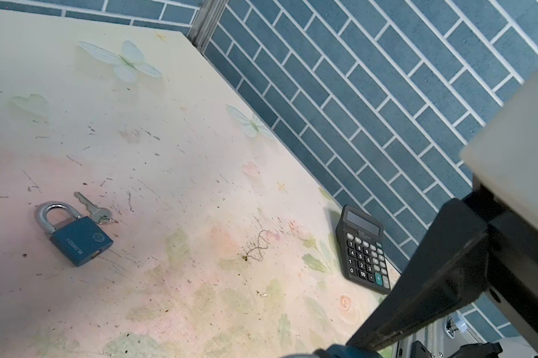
Question: Report the longest visible dimension of the small blue padlock near <79, 240>. In m, please.
Answer: 0.071 metres

Question: What's the range from the camera to the small blue padlock near <79, 240>? In m, please.
Answer: 0.287 metres

Question: Please tell me the depth of the key near <101, 215> as seen from the camera. In m, please.
Answer: 0.326 metres

